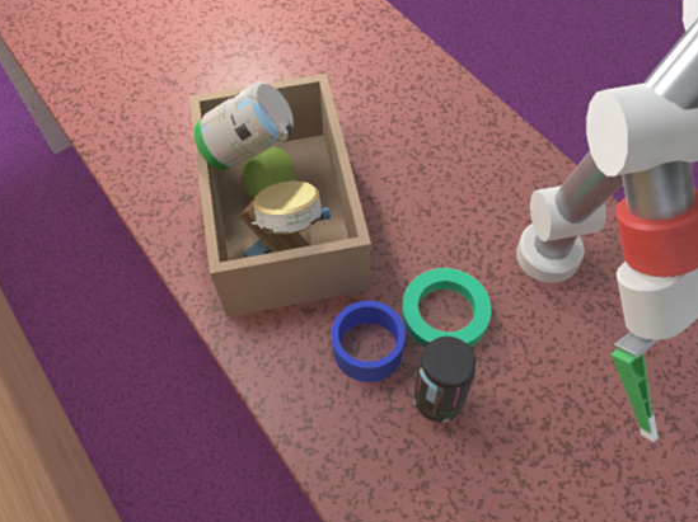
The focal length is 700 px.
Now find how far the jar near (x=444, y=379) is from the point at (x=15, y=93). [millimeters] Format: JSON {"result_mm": 2002}
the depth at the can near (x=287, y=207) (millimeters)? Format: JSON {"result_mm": 863}
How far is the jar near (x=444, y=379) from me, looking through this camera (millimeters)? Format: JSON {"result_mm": 764}
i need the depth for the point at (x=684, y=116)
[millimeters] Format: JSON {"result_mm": 505}
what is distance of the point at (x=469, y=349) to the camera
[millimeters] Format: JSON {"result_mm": 781}
